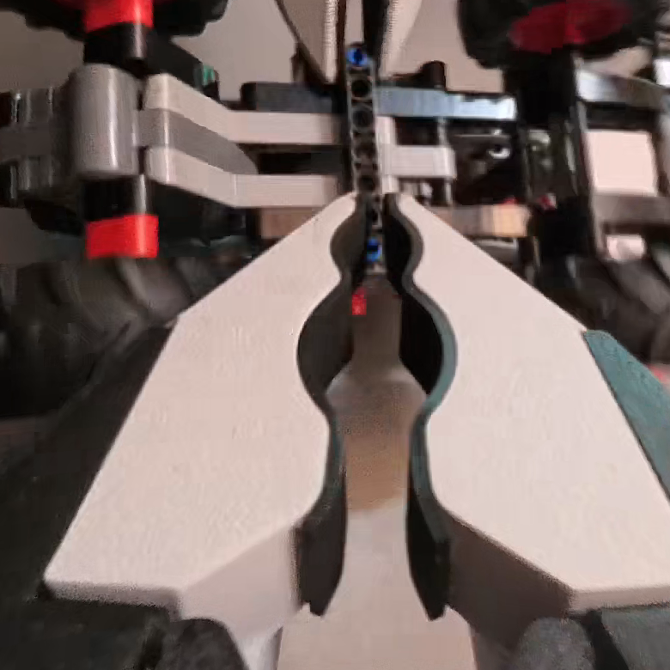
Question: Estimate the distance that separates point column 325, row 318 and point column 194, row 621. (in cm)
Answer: Roughly 4.7cm in a straight line.

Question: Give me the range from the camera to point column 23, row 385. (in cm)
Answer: 11.8cm or so.

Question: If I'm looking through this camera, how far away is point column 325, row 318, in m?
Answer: 0.101m.

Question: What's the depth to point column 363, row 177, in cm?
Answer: About 15.6cm.

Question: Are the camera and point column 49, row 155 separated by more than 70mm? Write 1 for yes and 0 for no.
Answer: 1

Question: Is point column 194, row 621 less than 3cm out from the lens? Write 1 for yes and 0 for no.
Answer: 0

